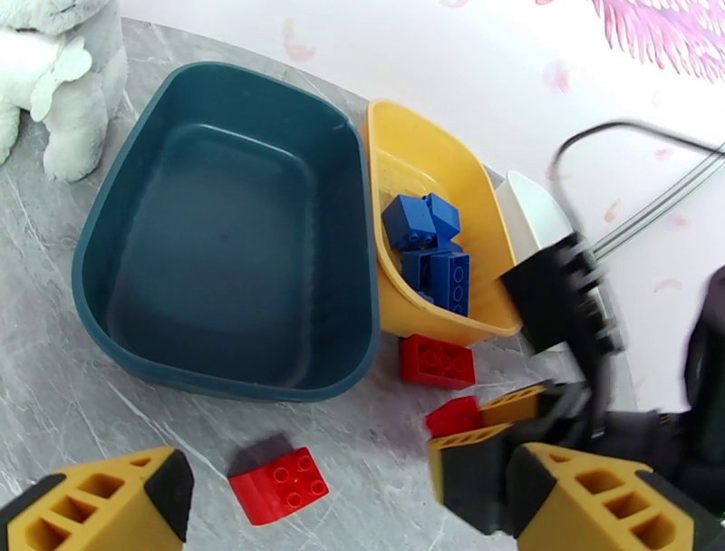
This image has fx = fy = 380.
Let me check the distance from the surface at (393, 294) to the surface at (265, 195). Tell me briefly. I get 13.2 centimeters.
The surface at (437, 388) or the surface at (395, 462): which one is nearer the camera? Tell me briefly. The surface at (395, 462) is closer.
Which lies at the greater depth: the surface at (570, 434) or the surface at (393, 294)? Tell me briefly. Probably the surface at (393, 294).
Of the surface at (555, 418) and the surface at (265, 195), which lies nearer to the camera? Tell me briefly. Should be the surface at (555, 418).
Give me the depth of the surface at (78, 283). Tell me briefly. I'd estimate 13.1 centimeters.
